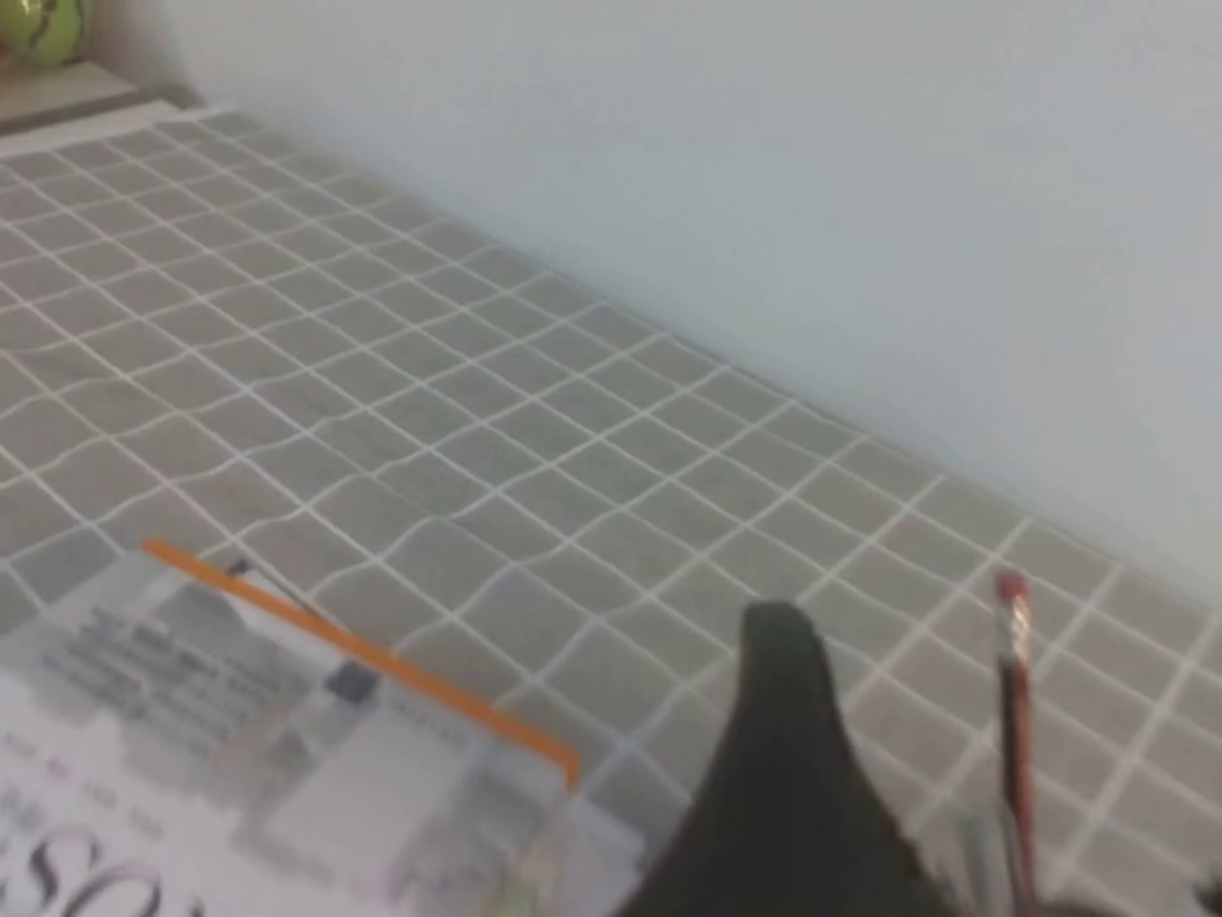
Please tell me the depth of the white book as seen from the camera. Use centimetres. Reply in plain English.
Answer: 37.2 cm or so.
